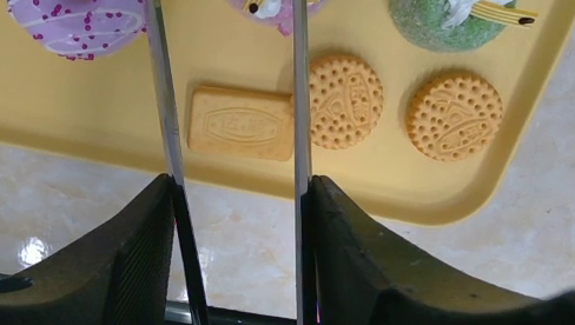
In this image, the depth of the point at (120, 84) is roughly 0.257 meters.
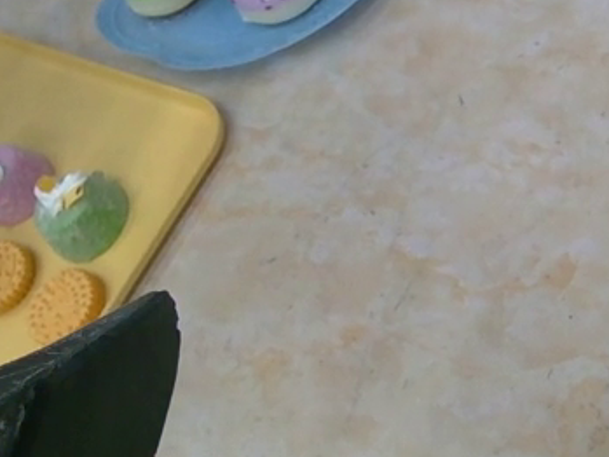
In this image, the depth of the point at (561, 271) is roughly 0.363 meters.
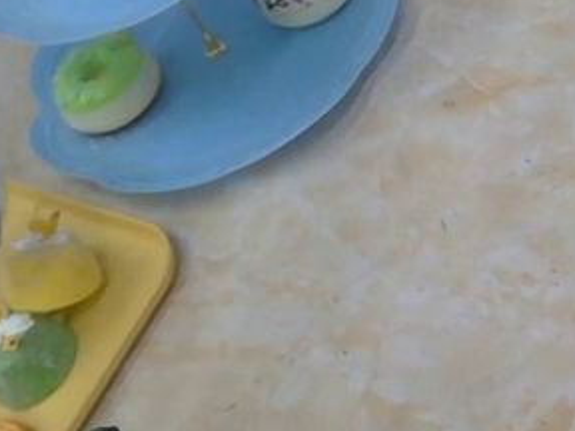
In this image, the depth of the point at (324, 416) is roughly 0.410 meters.
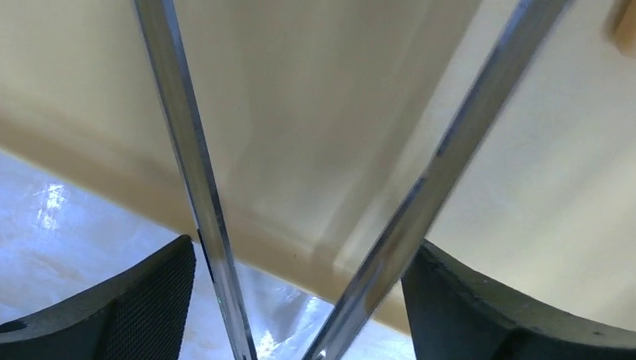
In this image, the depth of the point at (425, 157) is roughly 0.143 meters.
